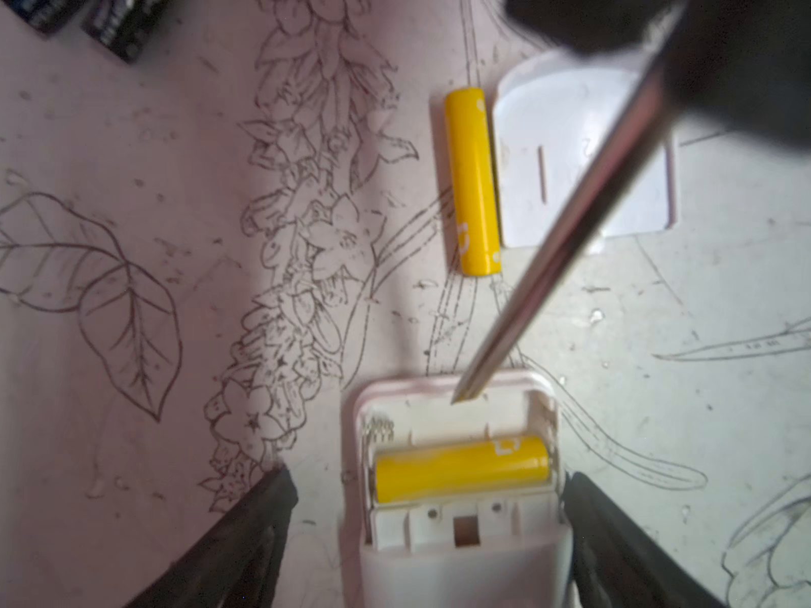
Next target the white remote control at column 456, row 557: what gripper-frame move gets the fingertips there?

0.9 centimetres to the right; 0.2 centimetres down; 1.4 centimetres back

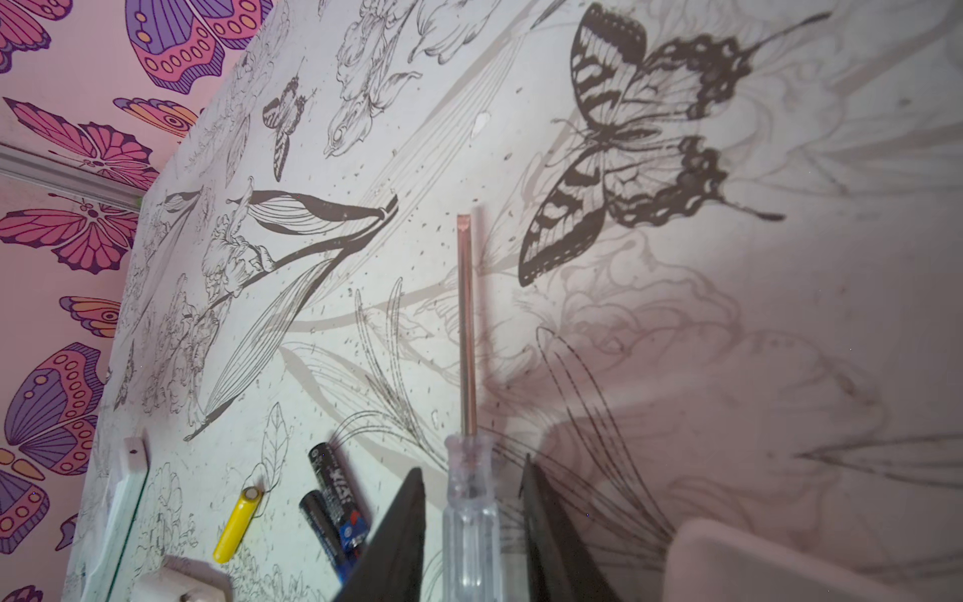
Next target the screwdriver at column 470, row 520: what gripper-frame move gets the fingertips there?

0.0 centimetres to the right; 0.1 centimetres down; 0.8 centimetres back

